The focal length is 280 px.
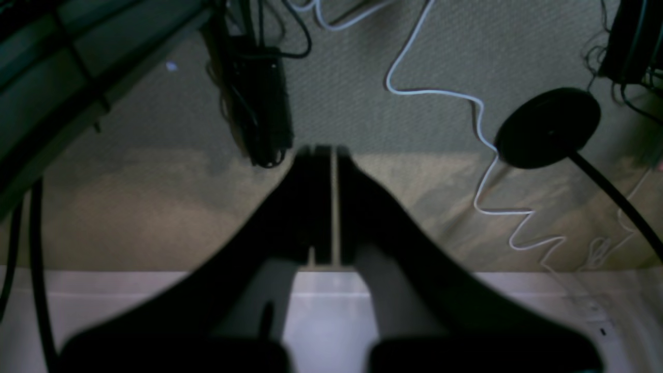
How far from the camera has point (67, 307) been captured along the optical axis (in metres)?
0.93

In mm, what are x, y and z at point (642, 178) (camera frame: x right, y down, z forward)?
(897, -25, 808)

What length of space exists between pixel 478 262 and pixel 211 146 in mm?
993

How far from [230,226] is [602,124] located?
1023 mm

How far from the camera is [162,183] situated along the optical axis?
0.75 metres

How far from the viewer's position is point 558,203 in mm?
871

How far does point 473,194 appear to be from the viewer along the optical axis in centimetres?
82.3

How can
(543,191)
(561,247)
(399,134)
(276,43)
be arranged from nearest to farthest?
(276,43)
(399,134)
(543,191)
(561,247)

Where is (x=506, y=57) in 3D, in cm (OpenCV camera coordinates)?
(35.0, -25.9, 56.6)

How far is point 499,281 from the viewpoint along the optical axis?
3.634 ft

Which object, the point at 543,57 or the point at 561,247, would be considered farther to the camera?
the point at 561,247

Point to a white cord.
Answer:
[478, 128]

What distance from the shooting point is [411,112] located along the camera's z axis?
0.64 meters

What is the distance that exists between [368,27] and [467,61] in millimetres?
215

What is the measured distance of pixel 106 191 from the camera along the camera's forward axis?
2.473ft

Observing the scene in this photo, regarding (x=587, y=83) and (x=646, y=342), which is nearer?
(x=587, y=83)

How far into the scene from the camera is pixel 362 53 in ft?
1.80

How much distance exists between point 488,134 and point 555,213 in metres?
0.45
